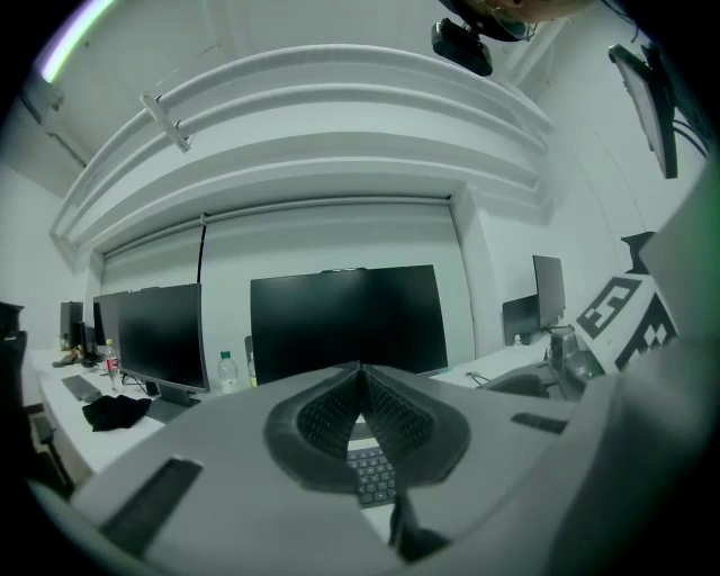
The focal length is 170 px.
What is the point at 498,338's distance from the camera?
77.9 centimetres

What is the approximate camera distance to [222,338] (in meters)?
0.796

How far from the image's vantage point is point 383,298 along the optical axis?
1.473 feet

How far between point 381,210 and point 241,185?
843 mm

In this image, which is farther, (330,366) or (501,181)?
(501,181)

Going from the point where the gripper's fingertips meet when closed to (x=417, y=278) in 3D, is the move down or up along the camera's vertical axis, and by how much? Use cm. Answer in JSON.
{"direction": "up", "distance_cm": 7.3}

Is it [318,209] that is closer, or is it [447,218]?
[318,209]

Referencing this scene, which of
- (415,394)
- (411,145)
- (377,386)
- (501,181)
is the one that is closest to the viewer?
(415,394)

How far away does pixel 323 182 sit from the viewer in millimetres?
860

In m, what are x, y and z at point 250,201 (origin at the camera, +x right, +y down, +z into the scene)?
(-0.684, -0.517, 0.879)

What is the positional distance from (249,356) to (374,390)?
67.2 cm

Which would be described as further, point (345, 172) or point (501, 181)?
point (501, 181)

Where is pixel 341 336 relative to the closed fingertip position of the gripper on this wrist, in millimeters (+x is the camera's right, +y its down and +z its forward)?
(-58, 78, 311)

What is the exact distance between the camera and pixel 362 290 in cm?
44.9

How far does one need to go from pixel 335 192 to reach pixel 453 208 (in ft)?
2.706

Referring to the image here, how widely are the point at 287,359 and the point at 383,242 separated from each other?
0.814 metres

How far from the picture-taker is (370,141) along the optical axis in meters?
0.806

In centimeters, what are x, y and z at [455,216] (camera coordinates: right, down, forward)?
(66.8, -49.1, 107.0)

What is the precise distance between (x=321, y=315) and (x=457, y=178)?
1153mm

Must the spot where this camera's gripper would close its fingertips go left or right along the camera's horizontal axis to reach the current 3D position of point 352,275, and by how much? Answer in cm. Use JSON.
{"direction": "left", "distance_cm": 3.0}

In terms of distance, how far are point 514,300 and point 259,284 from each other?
1171 mm

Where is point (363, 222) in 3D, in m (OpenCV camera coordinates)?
(0.018, -0.388, 1.001)

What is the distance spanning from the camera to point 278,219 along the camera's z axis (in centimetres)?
94.3

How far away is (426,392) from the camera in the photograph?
6.1cm

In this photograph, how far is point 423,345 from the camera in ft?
1.422

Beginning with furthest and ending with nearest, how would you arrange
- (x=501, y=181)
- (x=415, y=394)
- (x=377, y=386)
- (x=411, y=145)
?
(x=501, y=181) > (x=411, y=145) > (x=377, y=386) > (x=415, y=394)

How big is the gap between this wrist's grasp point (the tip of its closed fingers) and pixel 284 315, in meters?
0.372
